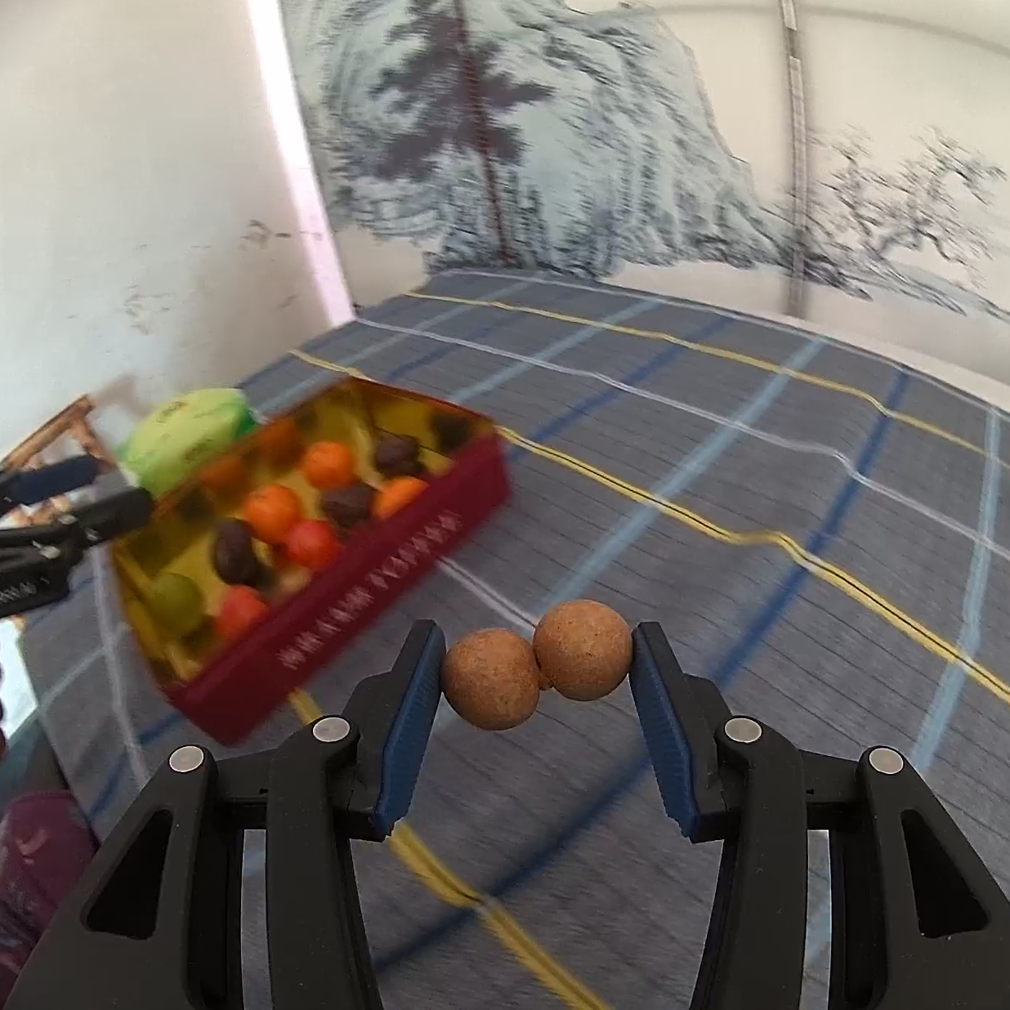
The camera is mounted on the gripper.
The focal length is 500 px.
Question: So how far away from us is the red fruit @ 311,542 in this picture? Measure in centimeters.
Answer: around 27 centimeters

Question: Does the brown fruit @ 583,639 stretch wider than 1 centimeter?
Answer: yes

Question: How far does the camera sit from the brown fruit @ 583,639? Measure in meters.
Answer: around 0.11 meters

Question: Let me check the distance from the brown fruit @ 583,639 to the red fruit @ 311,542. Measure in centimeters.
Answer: around 21 centimeters

